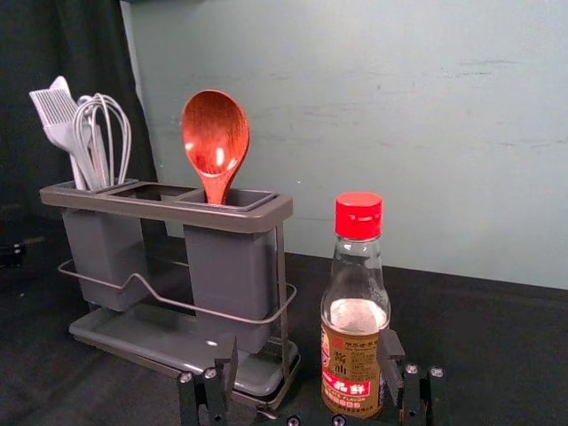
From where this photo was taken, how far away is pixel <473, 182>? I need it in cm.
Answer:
69.9 cm
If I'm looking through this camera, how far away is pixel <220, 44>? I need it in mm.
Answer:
804 mm
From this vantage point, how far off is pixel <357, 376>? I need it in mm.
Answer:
232 mm
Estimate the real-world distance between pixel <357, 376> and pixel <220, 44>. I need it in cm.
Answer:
78.5 cm
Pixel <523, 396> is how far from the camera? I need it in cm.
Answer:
28.3 cm
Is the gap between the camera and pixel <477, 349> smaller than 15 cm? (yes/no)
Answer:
No
